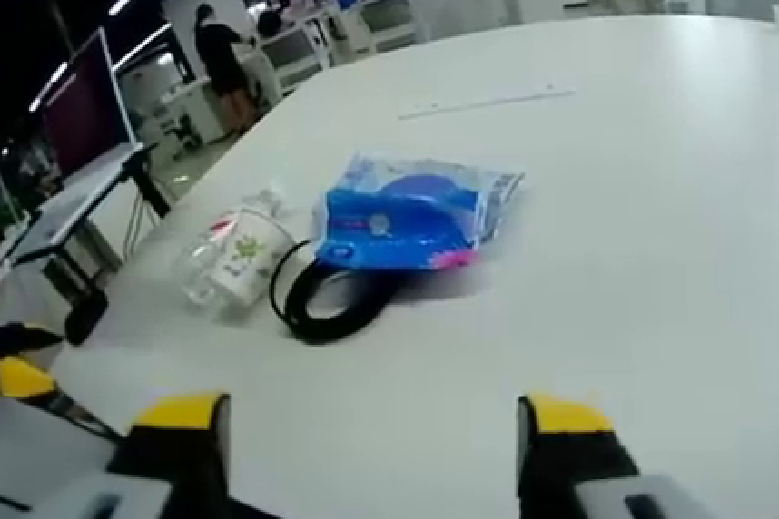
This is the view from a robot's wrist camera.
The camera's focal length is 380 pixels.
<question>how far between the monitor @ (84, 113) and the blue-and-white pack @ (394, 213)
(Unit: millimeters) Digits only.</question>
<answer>672</answer>
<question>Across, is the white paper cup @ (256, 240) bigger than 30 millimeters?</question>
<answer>yes</answer>
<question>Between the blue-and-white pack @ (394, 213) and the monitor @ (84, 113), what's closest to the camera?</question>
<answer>blue-and-white pack</answer>
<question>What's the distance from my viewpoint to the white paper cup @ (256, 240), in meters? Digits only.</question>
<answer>0.346</answer>
